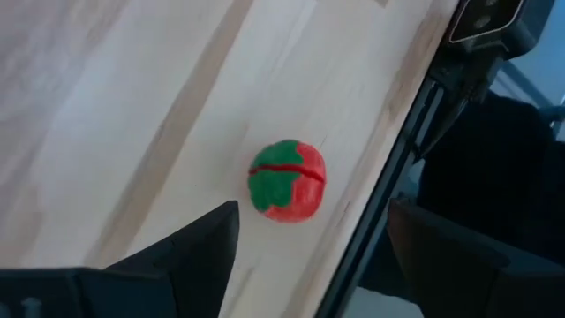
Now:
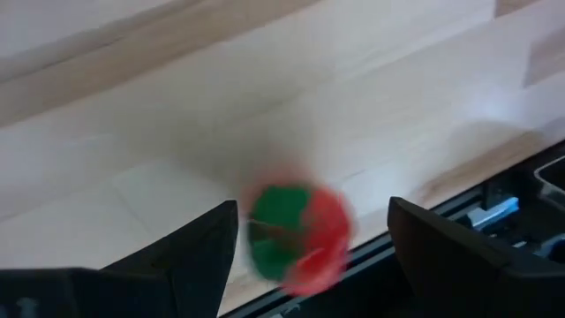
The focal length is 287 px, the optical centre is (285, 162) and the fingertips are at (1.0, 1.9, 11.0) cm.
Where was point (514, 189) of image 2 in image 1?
[453, 60]
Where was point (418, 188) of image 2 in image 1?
[380, 113]
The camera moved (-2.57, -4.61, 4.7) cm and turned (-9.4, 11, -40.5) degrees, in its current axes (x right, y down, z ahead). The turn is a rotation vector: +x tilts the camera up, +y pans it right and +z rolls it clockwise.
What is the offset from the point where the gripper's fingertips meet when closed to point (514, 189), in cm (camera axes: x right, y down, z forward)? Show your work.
Same point in image 1: (453, 60)
Lens distortion: small
Without the rotation = (453, 60) rotated by (9.4, -11, 40.5) degrees = (432, 132)
Parallax in x = 432 - 514 = -82 px
Pixels from centre = 432 - 285 = 147 px
Depth = (focal length * move right - pixels from centre * move ahead) / parallax = (287 * (-2.57) - 147 * 4.7) / (-82) = (-737.59 - 690.9) / (-82) = -1428.49 / (-82) = 17.4 cm
Right of the camera ≈ 14.1 cm
Down from the camera ≈ 1.7 cm
Offset = (right, down, depth) - fingertips = (14.1, 1.7, 17.4) - (1.0, 1.9, 11.0) = (13.1, -0.2, 6.4) cm
Between the fingers? no
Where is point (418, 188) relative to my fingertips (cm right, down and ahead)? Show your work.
Same point in image 1: (380, 113)
Lens distortion: small
Without the rotation = (380, 113) rotated by (9.4, -11, 40.5) degrees = (352, 125)
Parallax in x = 352 - 418 = -66 px
Pixels from centre = 352 - 285 = 67 px
Depth = (focal length * move right - pixels from centre * move ahead) / parallax = (287 * (-2.57) - 67 * 4.7) / (-66) = (-737.59 - 314.9) / (-66) = -1052.49 / (-66) = 15.9 cm
Right of the camera = (x - centre x) * depth / focal length = (418 - 285) * 15.9 / 287 = 7.4 cm
Down from the camera = (y - centre y) * depth / focal length = (188 - 162) * 15.9 / 287 = 1.4 cm
Offset = (right, down, depth) - fingertips = (7.4, 1.4, 15.9) - (1.0, 1.9, 11.0) = (6.4, -0.5, 4.9) cm
Between the fingers? no
